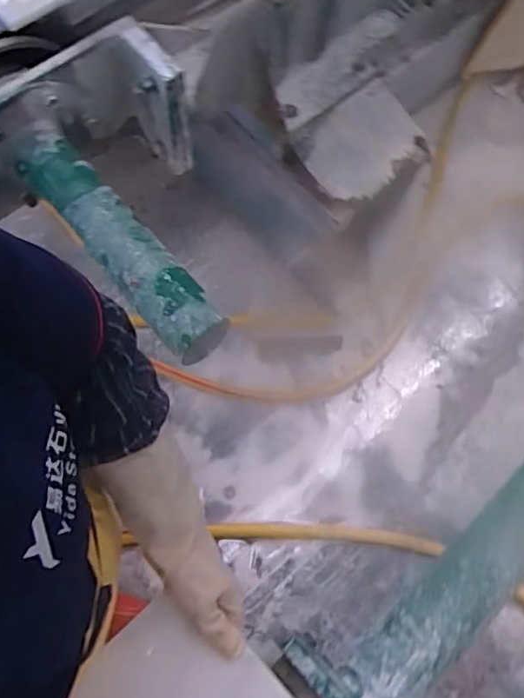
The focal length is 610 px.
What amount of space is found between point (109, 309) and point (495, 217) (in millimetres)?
1465

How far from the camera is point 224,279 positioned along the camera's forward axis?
154.5 centimetres

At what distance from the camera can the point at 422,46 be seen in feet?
4.87

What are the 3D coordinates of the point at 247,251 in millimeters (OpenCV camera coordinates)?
(-36, -237, 1497)

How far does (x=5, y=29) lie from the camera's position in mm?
816

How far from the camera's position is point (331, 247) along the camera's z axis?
4.574 ft

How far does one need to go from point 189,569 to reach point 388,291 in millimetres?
1154

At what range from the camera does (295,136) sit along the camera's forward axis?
1.21 m

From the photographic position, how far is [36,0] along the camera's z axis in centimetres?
82.1

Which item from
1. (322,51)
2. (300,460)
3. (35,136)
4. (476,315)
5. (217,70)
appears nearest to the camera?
(35,136)

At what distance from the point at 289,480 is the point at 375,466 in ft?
0.63

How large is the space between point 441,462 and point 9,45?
1.13m

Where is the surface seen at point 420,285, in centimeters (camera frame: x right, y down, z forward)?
(40.5, -16.2, 157.6)

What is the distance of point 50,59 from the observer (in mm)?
829

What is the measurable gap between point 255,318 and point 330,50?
0.61m

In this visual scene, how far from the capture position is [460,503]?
4.539ft

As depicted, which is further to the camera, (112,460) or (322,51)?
(322,51)

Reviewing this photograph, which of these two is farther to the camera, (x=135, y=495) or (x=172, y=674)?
(x=172, y=674)

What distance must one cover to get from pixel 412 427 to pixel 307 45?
2.759 ft

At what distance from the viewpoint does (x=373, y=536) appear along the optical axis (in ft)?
4.24

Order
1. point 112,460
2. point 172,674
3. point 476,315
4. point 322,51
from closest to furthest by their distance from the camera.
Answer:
point 112,460
point 172,674
point 322,51
point 476,315

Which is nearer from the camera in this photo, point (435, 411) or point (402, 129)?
point (402, 129)

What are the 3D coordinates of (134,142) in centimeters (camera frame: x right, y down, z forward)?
(-29.7, -47.9, 142.7)
